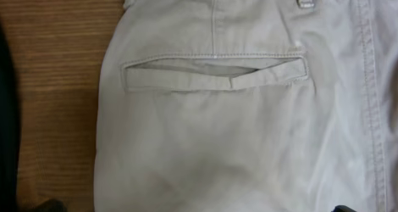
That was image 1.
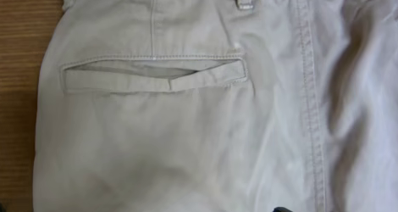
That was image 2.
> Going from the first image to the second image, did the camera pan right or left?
Right.
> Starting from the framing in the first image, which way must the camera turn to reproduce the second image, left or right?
Right.
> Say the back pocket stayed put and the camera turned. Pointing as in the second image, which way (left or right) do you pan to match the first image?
Left.
